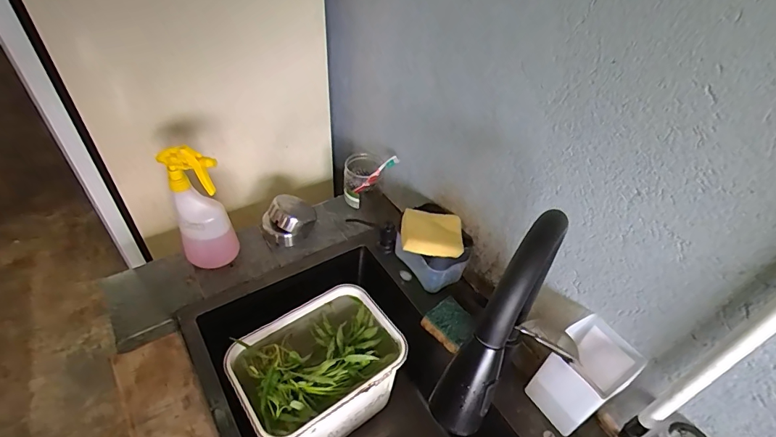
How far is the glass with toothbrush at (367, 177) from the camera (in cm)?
94.2
